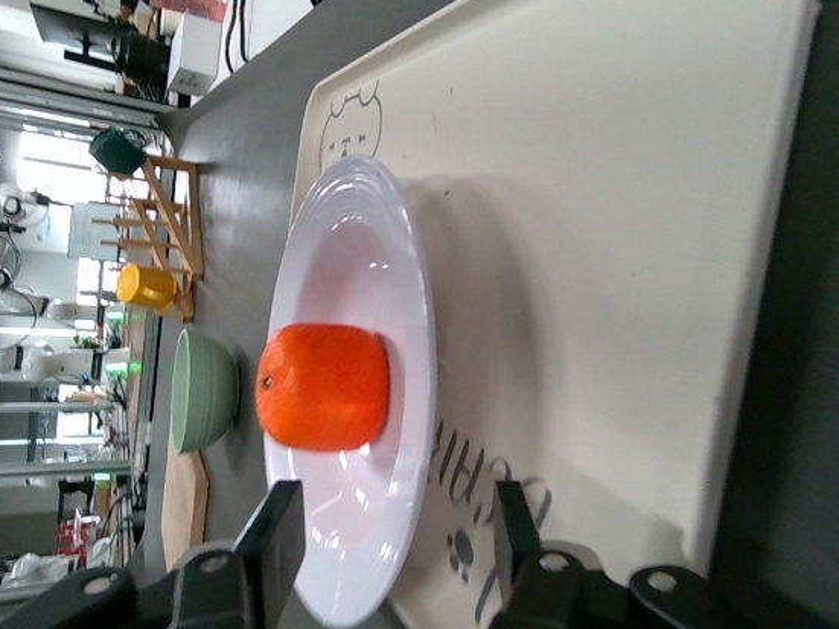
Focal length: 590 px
Operator: Please work out how wide the orange at x=322, y=373 is. Tell me briefly.
Robot: The orange at x=322, y=373: about 0.065 meters.
Operator: What distance separates the cutting board at x=186, y=480 from the camera? Tell me briefly.
Robot: Maybe 0.812 meters.
Operator: the depth at the plate at x=352, y=270? Tell me briefly.
Robot: 0.329 meters, roughly.
Operator: Measure how far the plate at x=352, y=270 and the cutting board at x=186, y=480 are from each other. Tell me briefly.
Robot: About 0.619 meters apart.
